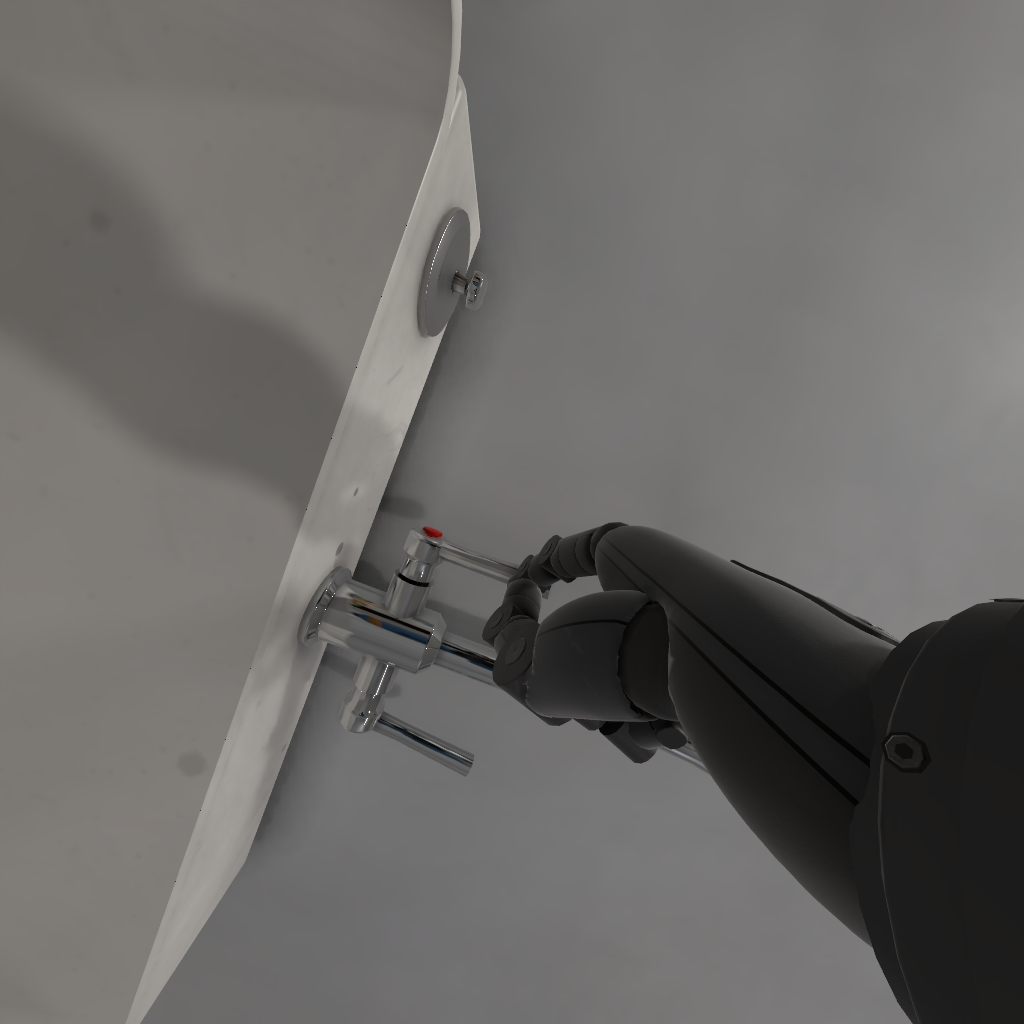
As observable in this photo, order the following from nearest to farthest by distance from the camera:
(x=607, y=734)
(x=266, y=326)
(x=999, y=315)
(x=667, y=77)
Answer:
(x=607, y=734), (x=266, y=326), (x=667, y=77), (x=999, y=315)

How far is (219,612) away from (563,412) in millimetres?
251

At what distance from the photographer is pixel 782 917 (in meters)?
0.361

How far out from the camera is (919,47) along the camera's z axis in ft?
0.875

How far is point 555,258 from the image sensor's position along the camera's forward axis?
11.02 inches

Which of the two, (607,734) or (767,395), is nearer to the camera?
(607,734)

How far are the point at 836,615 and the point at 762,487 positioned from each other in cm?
28.5

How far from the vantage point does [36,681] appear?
177 mm

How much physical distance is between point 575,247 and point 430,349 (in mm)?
138

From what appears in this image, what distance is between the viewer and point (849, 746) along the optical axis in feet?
0.149

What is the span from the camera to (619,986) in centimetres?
36.8

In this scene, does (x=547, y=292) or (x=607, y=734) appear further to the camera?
(x=547, y=292)

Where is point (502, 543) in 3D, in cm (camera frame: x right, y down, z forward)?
(-0.8, 2.6, 30.8)

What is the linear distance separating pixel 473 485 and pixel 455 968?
47.1 centimetres

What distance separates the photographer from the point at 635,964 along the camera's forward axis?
0.365 meters

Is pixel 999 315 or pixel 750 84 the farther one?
pixel 999 315

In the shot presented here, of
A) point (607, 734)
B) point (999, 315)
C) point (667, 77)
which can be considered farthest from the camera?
point (999, 315)

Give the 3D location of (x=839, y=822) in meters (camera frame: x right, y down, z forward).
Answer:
(0.039, 0.037, 0.045)

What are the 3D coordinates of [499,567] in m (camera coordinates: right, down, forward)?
(-0.008, 0.034, 0.224)

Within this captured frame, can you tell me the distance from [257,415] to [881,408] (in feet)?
1.431

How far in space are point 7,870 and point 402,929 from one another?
1.022 ft

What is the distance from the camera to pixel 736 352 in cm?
29.2

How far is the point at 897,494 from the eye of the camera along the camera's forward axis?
30.9 cm
